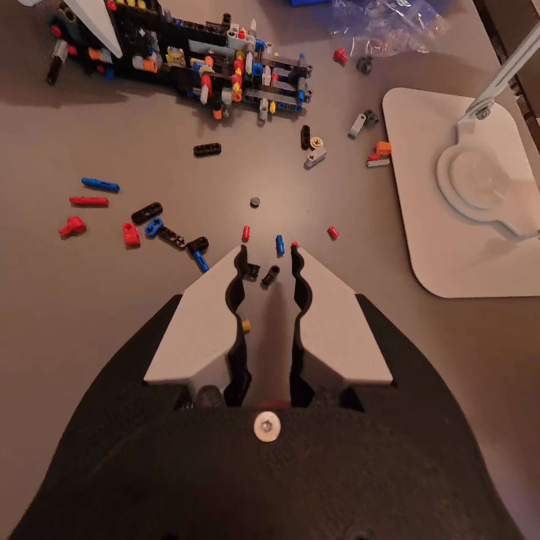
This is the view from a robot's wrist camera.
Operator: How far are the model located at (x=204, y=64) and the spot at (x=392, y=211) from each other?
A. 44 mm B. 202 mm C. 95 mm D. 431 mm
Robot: B
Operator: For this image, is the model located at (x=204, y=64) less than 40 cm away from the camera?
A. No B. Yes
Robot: B
